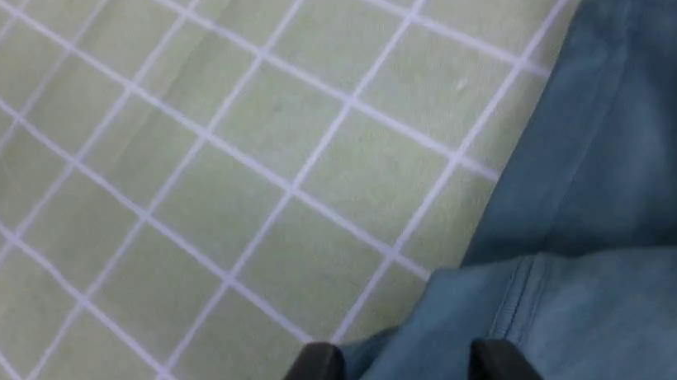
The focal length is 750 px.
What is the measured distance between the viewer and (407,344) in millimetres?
201

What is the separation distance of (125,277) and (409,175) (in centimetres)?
12.8

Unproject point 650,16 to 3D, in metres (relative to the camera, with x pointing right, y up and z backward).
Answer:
(0.097, 0.054, -0.230)

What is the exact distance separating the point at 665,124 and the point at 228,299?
0.538ft

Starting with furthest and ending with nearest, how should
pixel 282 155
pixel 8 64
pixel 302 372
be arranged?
1. pixel 8 64
2. pixel 282 155
3. pixel 302 372

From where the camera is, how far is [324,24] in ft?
1.01

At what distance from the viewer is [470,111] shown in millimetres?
263

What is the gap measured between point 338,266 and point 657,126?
0.380 ft

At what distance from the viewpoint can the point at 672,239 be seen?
0.687ft

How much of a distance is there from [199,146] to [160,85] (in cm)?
4.3

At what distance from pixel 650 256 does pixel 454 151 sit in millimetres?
88

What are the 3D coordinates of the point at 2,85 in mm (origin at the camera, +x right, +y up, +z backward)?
(-171, 53, -394)

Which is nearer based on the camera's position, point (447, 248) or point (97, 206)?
point (447, 248)

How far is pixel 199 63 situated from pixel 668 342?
0.23 metres

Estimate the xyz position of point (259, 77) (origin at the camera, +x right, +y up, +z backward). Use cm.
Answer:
(-3.3, 4.7, -31.5)

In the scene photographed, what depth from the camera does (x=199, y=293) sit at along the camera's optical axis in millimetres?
290

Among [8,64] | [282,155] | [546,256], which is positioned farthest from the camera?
[8,64]

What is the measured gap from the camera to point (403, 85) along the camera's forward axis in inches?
11.04

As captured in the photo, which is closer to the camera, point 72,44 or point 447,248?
point 447,248

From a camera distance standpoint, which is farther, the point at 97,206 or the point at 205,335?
the point at 97,206

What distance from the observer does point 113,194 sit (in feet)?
1.08

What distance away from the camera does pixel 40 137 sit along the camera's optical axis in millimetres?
366

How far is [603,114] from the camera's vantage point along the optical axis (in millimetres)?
232
